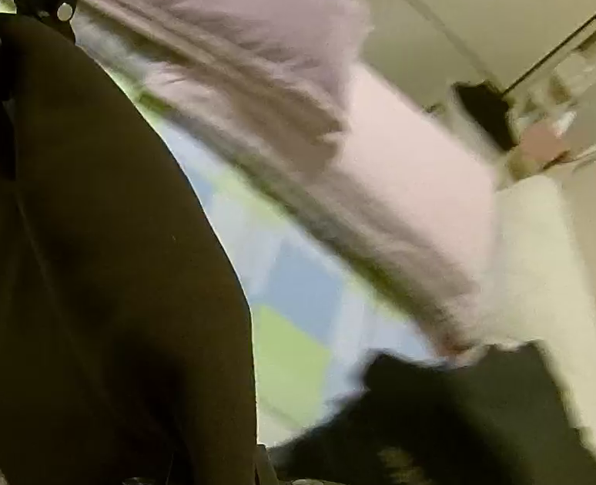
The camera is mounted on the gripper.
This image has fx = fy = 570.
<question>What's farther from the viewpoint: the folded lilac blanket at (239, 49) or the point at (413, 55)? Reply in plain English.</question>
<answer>That would be the point at (413, 55).</answer>
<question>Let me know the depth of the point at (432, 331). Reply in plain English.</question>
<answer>The depth is 42.9 inches.</answer>
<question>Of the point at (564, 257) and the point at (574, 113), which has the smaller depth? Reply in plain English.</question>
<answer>The point at (564, 257) is nearer the lens.</answer>
